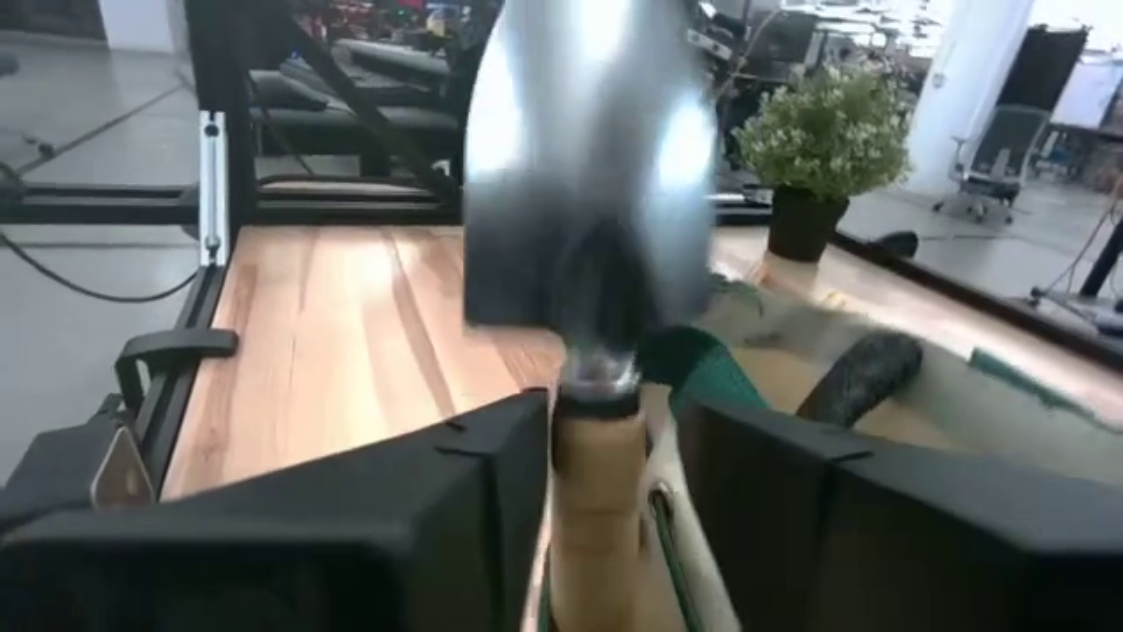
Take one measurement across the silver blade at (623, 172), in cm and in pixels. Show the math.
Physical size ≈ 4.4 cm
Edges: (466, 169), (713, 175)
Size in pixels = √((713 − 466)² + (175 − 169)²) = 247 px
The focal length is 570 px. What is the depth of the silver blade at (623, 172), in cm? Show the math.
Depth = focal length × physical size / size in pixels = 570 × 4.4 / 247 = 10.2 cm
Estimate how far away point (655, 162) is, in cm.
9.5
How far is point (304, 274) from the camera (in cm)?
48.2
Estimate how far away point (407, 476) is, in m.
0.054
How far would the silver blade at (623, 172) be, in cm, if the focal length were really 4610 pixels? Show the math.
Depth = focal length × physical size / size in pixels = 4610 × 4.4 / 247 = 82.1 cm
